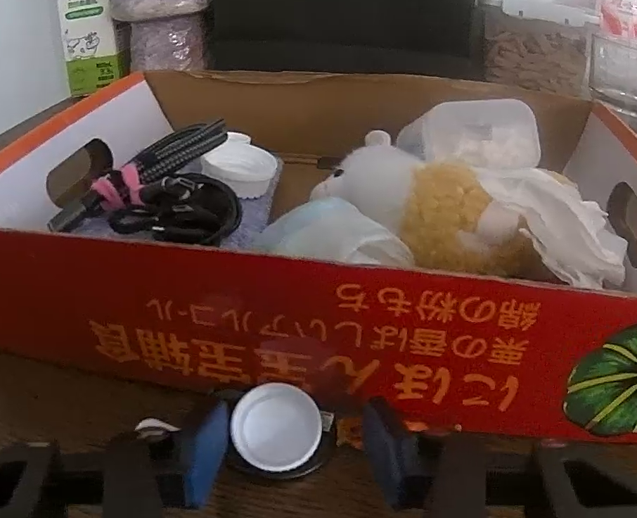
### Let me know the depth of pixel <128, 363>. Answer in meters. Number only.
0.190

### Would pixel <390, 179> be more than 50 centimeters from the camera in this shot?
no

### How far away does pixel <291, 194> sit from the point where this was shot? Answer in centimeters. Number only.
33.3

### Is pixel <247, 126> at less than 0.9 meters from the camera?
yes

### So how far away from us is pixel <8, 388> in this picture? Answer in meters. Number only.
0.194

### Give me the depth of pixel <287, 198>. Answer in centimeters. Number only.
33.0

